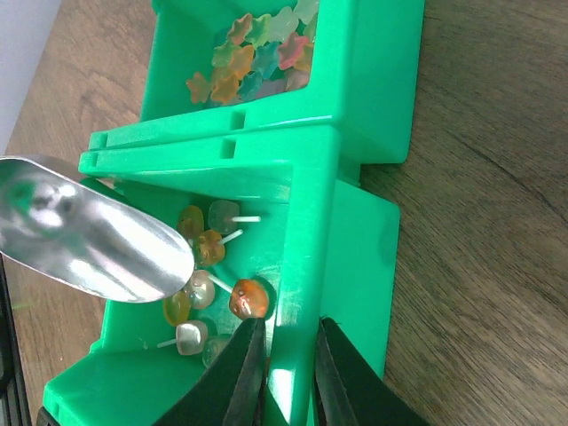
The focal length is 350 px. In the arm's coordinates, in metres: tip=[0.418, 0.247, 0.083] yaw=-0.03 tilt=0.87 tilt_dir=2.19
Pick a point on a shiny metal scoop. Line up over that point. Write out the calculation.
Shiny metal scoop: at (64, 230)
Going straight down, the gripper lands at: (288, 337)
Error right in the picture ≈ -0.140 m
Error up in the picture ≈ 0.043 m
Picture right, in the arm's axes = (cos(yaw), sin(yaw)) = (cos(-0.03), sin(-0.03)) = (1.000, -0.030)
Picture up, in the arm's axes = (-sin(yaw), cos(yaw)) = (0.030, 1.000)
Move = error right * picture right + error up * picture up = -0.140 * (1.000, -0.030) + 0.043 * (0.030, 1.000) = (-0.139, 0.047) m
New position = tip + move = (0.418, 0.247) + (-0.139, 0.047) = (0.279, 0.294) m
Distance to move = sqrt((-0.139)^2 + 0.047^2) = 0.147 m
Lined up to begin with (within 0.02 m)? 0.147 >= 0.02, so no
